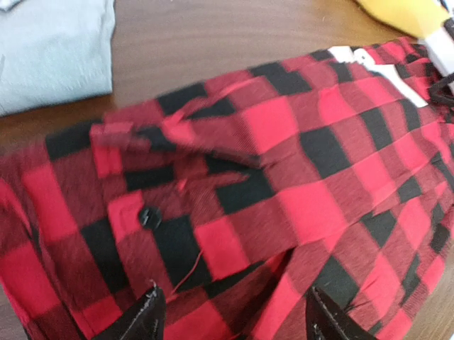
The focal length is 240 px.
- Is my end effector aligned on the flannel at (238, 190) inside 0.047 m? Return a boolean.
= true
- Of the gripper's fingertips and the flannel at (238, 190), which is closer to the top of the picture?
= the flannel at (238, 190)
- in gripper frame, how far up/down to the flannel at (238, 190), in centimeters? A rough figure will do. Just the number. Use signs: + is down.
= -2
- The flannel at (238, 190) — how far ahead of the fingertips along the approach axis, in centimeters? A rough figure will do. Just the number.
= 6
